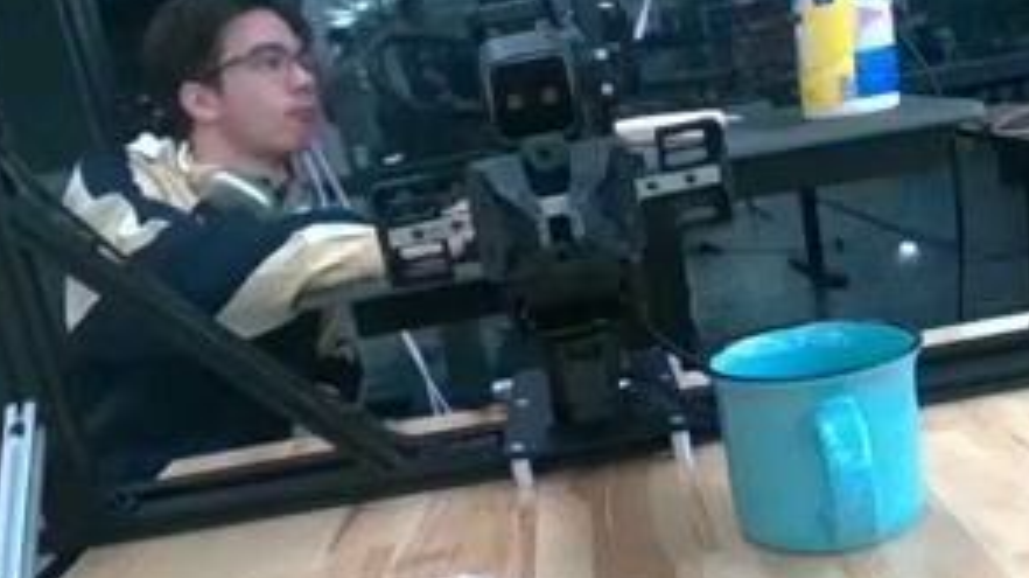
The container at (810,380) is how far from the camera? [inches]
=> about 21.1 inches
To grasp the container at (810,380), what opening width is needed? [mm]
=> about 96 millimeters
